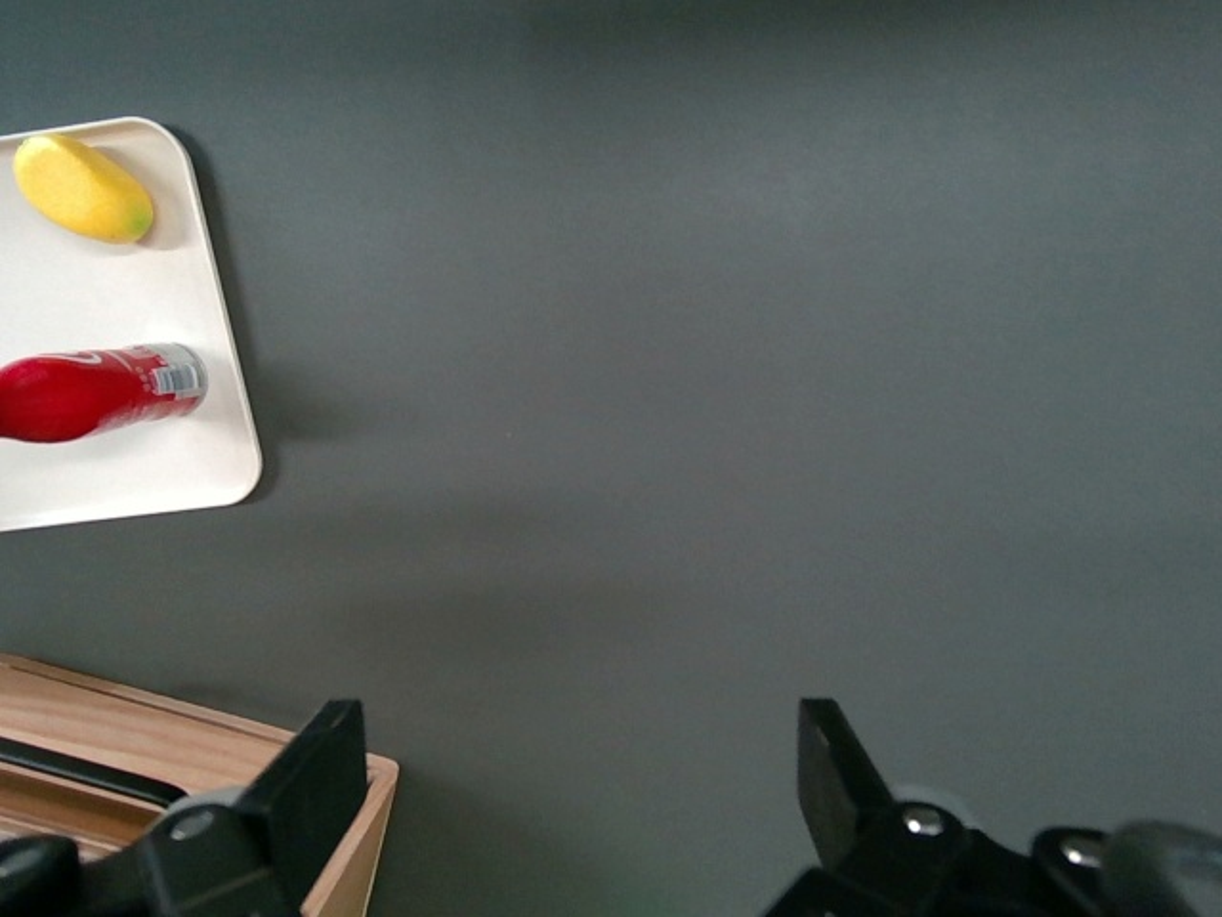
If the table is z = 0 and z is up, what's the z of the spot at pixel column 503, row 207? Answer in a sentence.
Relative to the table, the height of the spot at pixel column 503, row 207 is 0.0 centimeters.
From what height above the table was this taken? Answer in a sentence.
The camera is 51.1 centimeters above the table.
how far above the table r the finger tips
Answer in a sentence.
To bring its tips level with the table, the hand must descend 37.2 centimeters.
